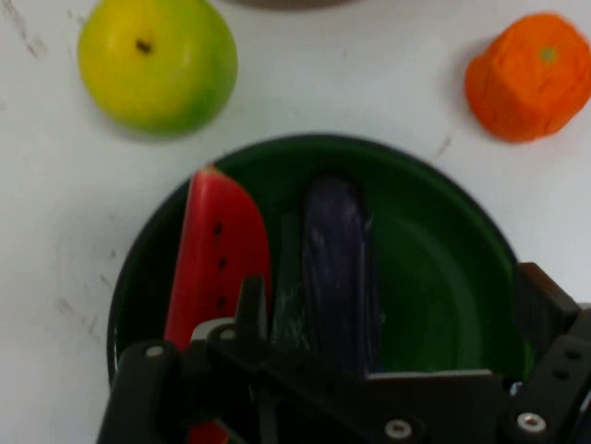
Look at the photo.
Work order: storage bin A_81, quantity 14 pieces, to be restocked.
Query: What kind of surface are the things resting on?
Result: They are on a white surface with some scuff marks.
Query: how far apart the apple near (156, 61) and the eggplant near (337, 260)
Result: about 135 mm
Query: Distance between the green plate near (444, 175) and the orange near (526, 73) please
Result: about 60 mm
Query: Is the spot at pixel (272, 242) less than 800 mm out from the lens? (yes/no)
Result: yes
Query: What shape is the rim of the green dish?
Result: The rim of the green dish is round.
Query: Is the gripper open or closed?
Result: The gripper looks open, with a gap between its fingers.
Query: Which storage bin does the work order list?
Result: Bin A_81
